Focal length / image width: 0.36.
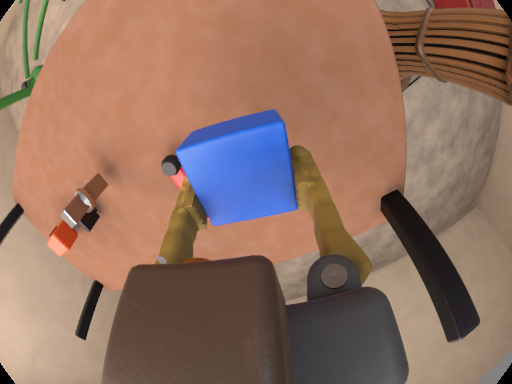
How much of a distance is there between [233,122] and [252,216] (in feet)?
0.199

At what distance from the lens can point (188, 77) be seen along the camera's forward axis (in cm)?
19.7

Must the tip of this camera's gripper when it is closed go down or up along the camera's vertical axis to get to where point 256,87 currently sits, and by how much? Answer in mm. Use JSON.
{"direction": "up", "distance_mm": 121}

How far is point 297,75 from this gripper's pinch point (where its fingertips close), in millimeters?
164

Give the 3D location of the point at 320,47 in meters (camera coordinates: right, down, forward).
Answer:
(0.083, -0.185, 0.177)

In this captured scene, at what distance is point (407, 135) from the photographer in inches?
41.50

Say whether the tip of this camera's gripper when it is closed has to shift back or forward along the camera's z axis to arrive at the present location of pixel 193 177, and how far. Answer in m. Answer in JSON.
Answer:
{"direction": "back", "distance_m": 0.034}

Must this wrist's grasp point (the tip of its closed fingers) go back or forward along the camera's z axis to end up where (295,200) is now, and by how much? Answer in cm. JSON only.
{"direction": "back", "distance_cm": 2.1}

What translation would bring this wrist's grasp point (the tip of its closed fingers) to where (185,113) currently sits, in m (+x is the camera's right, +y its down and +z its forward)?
(-0.090, -0.095, 0.091)

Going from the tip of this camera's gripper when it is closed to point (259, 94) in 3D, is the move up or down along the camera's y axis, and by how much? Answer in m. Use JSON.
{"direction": "up", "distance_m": 0.114}

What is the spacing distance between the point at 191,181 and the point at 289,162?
0.056 meters

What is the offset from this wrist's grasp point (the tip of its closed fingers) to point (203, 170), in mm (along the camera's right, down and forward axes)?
(-23, 0, -36)

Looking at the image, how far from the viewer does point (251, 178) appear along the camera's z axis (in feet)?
0.339

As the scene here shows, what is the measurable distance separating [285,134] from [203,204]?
0.213 ft

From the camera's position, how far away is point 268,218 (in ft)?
1.139

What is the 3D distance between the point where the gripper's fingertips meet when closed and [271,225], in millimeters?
240

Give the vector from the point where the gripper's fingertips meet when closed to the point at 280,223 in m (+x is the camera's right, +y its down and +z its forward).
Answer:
(0.054, 0.074, 0.222)

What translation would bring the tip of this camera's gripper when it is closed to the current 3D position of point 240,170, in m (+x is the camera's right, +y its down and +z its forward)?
(-0.002, 0.001, -0.035)

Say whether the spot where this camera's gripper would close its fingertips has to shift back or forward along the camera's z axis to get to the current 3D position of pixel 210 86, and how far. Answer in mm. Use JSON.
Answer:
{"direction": "forward", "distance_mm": 72}

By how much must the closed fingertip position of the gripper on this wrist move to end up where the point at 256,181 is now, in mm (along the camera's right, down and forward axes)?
(7, 6, -30)
